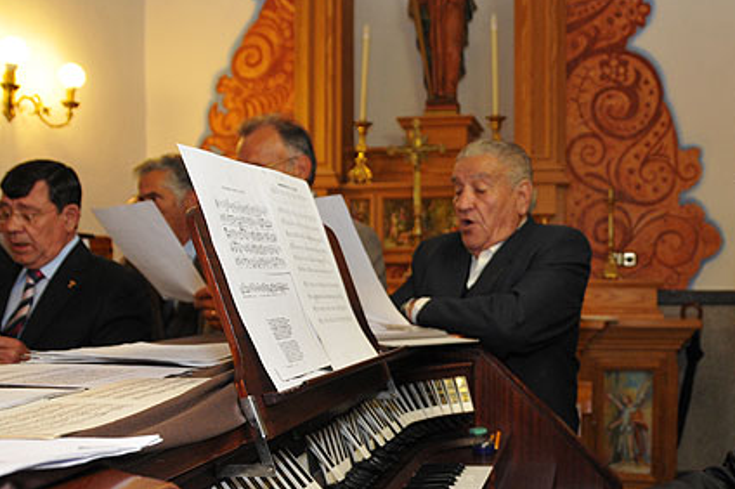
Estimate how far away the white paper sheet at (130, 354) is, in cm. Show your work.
Edges: (31, 355), (231, 355)
True span ~ 38.0 cm
Apparent span = 231 - 31 = 200 px
Focal length ~ 890 px
Depth = focal length * true span / apparent span = 890 * 38.0 / 200 = 169.1 cm
